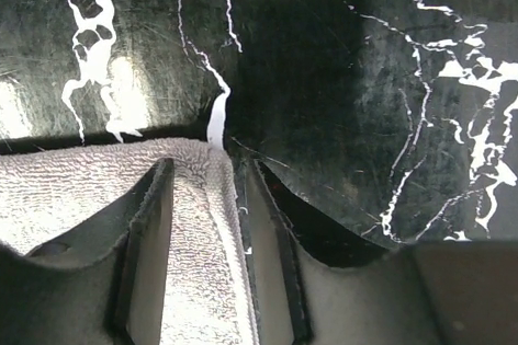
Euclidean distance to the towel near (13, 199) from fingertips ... 0.083 metres
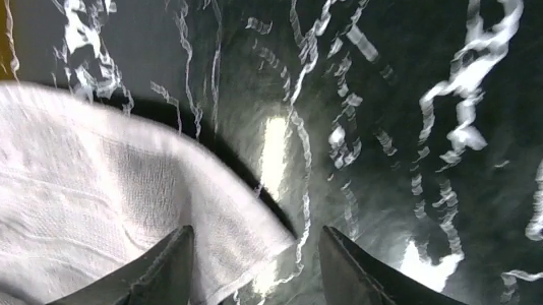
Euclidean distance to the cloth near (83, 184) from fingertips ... 0.173 metres
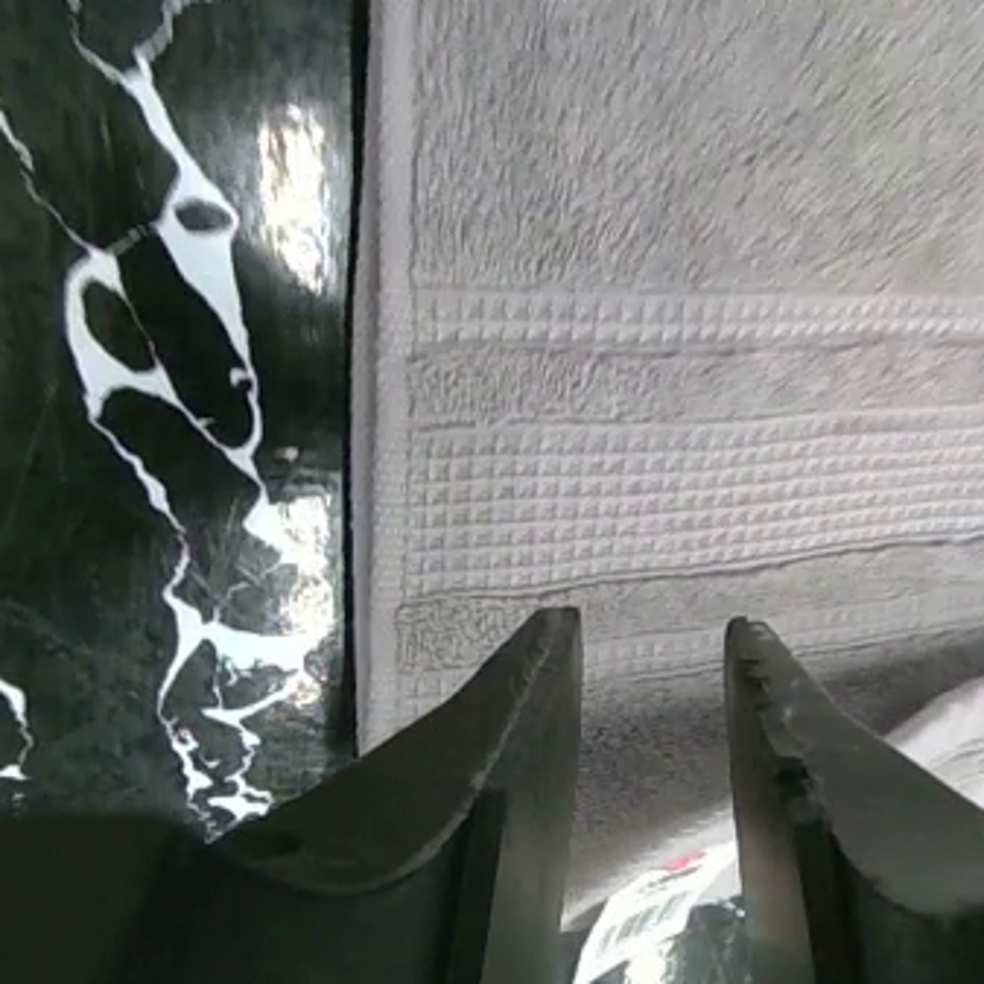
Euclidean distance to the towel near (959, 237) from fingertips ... 0.123 metres
